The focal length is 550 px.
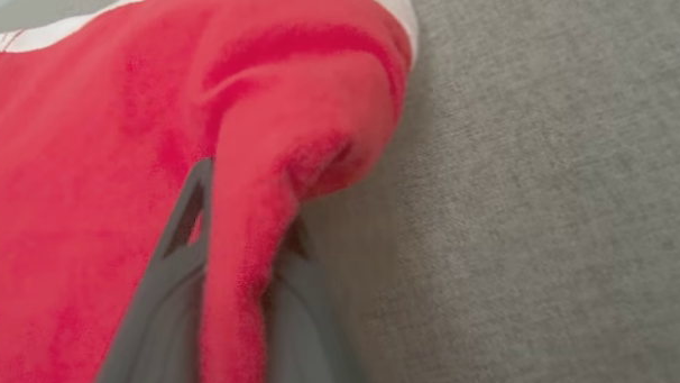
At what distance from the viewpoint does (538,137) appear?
0.124 metres

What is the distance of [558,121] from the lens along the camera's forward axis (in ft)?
0.407

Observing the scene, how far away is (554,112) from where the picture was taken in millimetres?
125

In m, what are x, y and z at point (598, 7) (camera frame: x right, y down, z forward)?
(0.058, -0.042, 0.130)

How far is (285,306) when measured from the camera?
75mm

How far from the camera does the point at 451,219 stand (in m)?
0.123

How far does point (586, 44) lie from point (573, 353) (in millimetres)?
65

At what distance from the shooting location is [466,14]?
138 millimetres

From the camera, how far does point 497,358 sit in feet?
0.370

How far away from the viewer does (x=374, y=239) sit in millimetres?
126

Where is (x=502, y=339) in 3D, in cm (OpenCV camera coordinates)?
(3.0, 2.7, 11.4)

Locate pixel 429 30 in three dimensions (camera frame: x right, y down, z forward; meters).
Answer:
(0.022, -0.040, 0.140)

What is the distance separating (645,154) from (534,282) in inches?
1.33

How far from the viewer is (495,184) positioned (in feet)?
0.404

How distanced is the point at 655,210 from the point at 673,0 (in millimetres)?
49

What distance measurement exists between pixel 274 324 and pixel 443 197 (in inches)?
2.41

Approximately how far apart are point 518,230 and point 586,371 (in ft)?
0.088

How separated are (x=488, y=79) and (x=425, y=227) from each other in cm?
3.8
